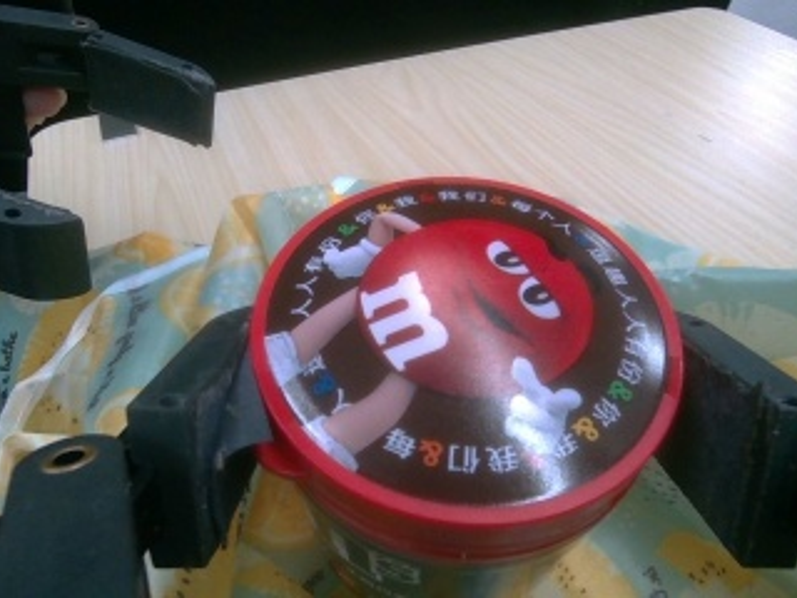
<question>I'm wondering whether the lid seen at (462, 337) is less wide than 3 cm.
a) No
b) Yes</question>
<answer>a</answer>
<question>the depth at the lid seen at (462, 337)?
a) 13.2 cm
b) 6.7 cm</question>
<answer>b</answer>
